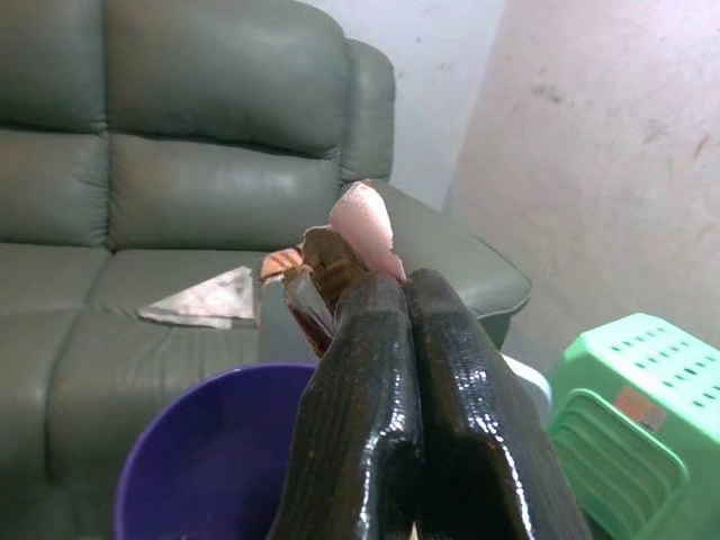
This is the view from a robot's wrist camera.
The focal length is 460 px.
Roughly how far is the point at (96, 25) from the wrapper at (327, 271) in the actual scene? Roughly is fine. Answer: 1059mm
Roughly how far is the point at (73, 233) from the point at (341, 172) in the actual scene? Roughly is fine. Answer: 608mm
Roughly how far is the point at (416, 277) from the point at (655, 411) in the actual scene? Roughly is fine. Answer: 643mm
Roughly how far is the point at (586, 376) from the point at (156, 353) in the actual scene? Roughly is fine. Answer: 642mm
